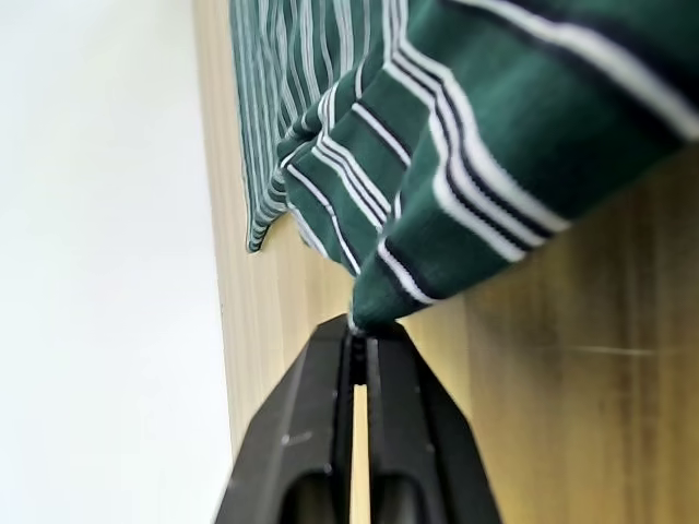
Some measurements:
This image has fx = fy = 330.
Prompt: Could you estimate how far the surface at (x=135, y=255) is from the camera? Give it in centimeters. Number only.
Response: 56.5

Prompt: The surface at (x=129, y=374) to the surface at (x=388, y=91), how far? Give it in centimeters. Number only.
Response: 63.4

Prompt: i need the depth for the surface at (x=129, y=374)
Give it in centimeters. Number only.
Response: 55.1

